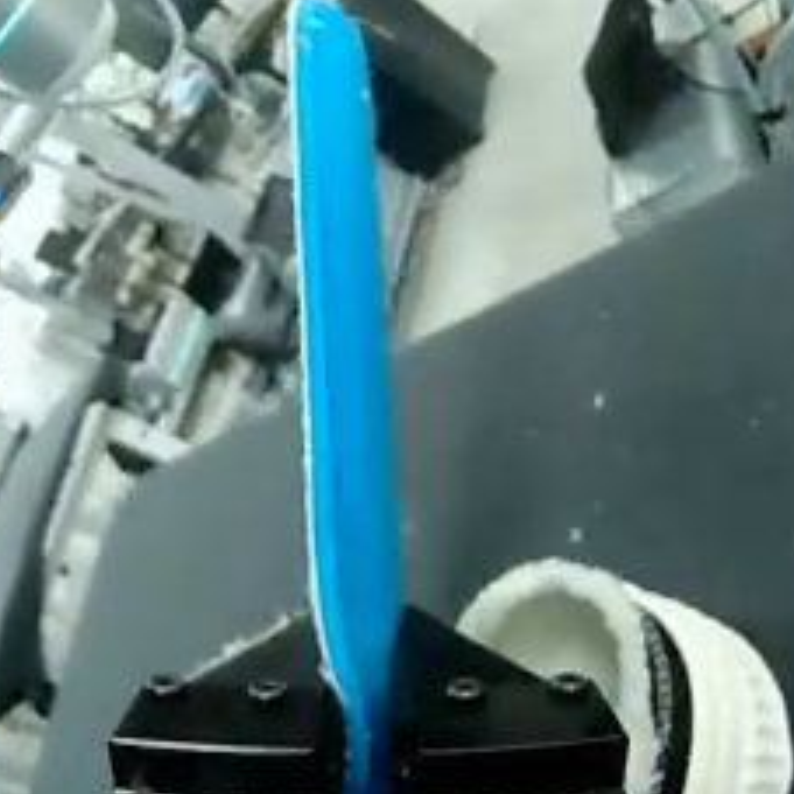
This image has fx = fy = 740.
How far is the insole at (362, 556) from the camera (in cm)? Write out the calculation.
True span ≈ 1.1 cm
Endpoints: (308, 559), (399, 555)
Span in the image = √((399 − 308)² + (559 − 555)²) = 91 px
Distance = focal length × true span ÷ span in the image = 740 × 1.1 ÷ 91 = 8.9 cm
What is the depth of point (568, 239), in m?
1.53
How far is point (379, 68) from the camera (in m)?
1.99
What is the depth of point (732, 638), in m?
0.13
